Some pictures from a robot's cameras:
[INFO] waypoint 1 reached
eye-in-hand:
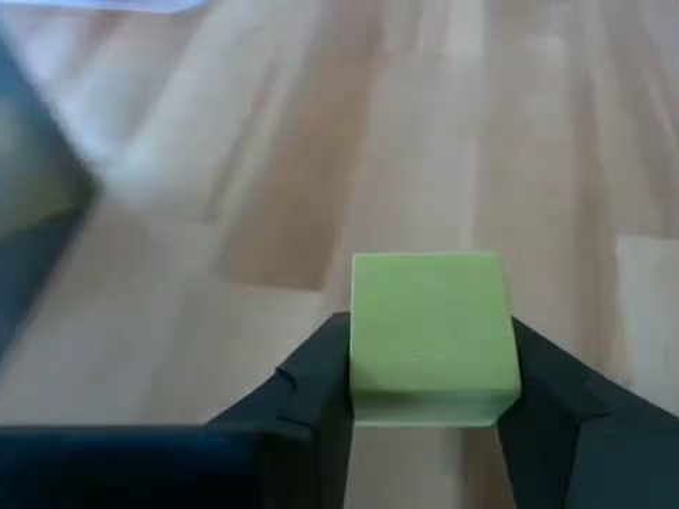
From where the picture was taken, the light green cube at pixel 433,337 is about 0.084 m away.
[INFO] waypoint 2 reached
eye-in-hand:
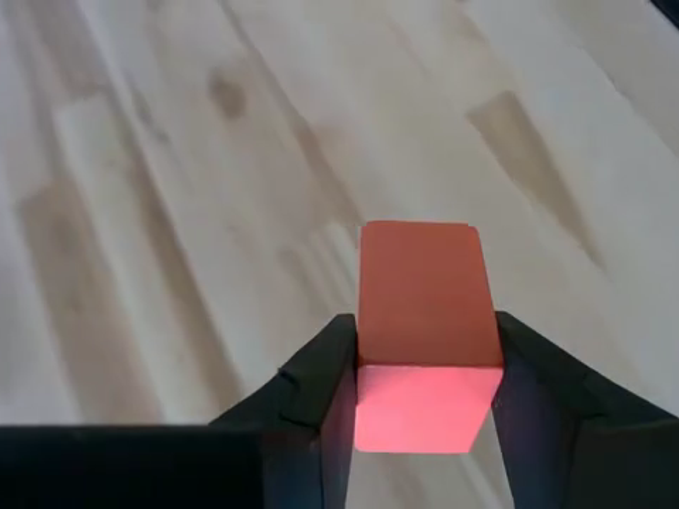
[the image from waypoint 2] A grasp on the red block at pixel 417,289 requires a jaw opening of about 0.029 m.
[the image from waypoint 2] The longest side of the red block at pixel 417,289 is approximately 0.059 m.
